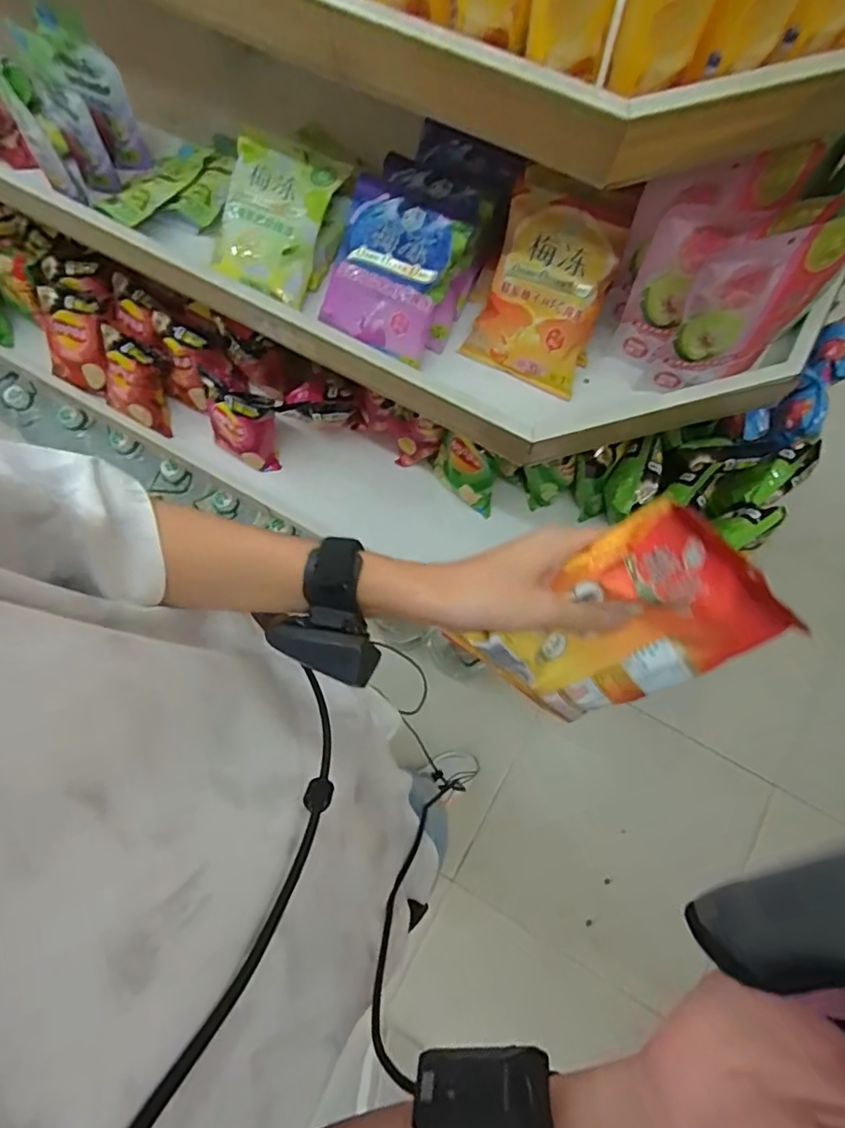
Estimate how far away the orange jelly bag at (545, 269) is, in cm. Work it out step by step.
Opposite edges: (580, 185), (513, 377)
Real size ≈ 26.2 cm
Size in pixels = √((580 - 513)² + (377 - 185)²) = 203 px
Focal length ≈ 570 px
Distance from the camera = focal length · real size / size in pixels = 570 · 26.2 / 203 = 73.6 cm
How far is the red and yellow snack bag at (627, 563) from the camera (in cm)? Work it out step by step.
Opposite edges: (450, 638), (806, 629)
Real size ≈ 24.9 cm
Size in pixels = √((806 - 450)² + (638 - 629)²) = 356 px
Distance from the camera = focal length · real size / size in pixels = 570 · 24.9 / 356 = 39.9 cm
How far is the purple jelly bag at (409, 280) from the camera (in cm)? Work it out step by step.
Opposite edges: (443, 180), (390, 355)
Real size ≈ 24.2 cm
Size in pixels = √((443 - 390)² + (355 - 180)²) = 183 px
Distance from the camera = focal length · real size / size in pixels = 570 · 24.2 / 183 = 75.4 cm
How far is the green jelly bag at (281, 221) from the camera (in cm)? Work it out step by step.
Opposite edges: (298, 145), (246, 286)
Real size ≈ 20.7 cm
Size in pixels = √((298 - 246)² + (286 - 145)²) = 150 px
Distance from the camera = focal length · real size / size in pixels = 570 · 20.7 / 150 = 78.7 cm
